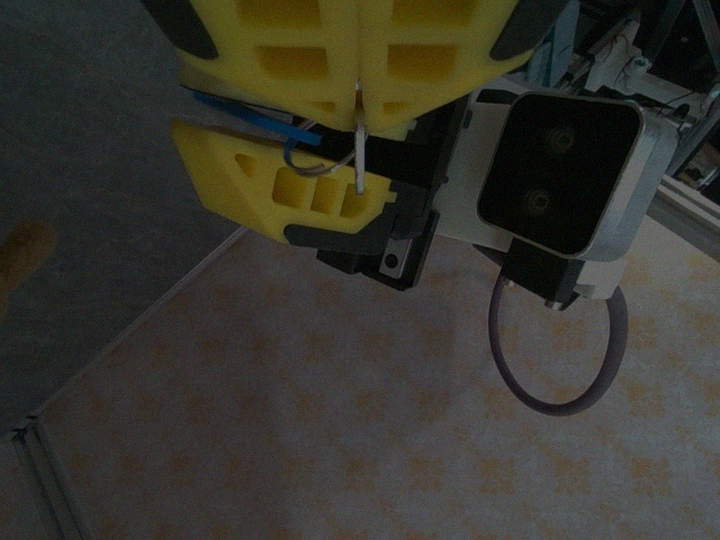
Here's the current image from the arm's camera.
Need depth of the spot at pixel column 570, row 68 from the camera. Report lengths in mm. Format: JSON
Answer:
{"value_mm": 1176}
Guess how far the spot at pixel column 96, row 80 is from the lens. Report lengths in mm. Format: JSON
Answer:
{"value_mm": 432}
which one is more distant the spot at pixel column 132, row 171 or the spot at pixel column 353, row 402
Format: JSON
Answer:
{"value": "spot at pixel column 353, row 402"}
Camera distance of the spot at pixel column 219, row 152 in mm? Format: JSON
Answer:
{"value_mm": 107}
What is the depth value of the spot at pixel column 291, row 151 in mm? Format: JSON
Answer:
{"value_mm": 120}
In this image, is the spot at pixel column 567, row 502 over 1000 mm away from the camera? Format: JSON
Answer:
{"value": false}
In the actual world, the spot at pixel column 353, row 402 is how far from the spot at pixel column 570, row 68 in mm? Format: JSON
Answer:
{"value_mm": 1078}
